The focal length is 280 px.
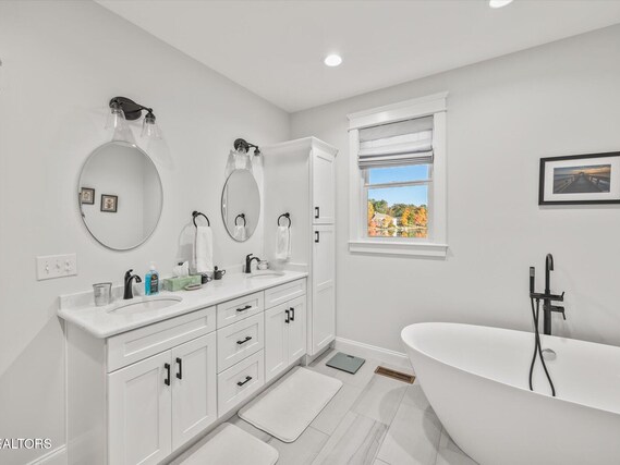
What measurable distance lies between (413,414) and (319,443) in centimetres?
74

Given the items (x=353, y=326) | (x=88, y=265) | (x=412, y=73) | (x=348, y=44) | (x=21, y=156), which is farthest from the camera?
(x=353, y=326)

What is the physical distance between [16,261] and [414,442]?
8.11 feet

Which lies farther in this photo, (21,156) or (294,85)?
(294,85)

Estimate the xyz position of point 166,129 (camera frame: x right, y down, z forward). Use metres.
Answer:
(-1.06, -0.76, 2.02)

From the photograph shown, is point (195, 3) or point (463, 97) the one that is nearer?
point (195, 3)

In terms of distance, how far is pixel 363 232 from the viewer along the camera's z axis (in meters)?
2.98

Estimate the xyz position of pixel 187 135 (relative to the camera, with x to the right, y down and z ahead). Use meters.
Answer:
(-0.97, -0.77, 2.19)

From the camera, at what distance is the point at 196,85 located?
2250 mm

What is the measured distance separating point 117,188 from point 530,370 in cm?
299

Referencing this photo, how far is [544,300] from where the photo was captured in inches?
79.2

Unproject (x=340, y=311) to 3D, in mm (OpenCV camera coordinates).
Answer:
(326, 863, 3043)

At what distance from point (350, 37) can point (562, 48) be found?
154 cm

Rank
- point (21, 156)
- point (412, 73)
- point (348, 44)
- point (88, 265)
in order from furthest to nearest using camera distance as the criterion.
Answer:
point (412, 73), point (348, 44), point (88, 265), point (21, 156)

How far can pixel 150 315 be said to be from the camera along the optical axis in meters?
1.43

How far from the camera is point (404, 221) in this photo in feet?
9.15

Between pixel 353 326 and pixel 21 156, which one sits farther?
pixel 353 326

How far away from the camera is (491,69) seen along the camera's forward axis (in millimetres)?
2300

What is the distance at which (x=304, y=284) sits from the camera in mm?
2662

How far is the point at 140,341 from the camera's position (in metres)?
1.36

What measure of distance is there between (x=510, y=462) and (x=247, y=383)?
62.5 inches

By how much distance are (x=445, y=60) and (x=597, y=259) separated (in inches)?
72.8

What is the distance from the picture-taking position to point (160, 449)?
145cm
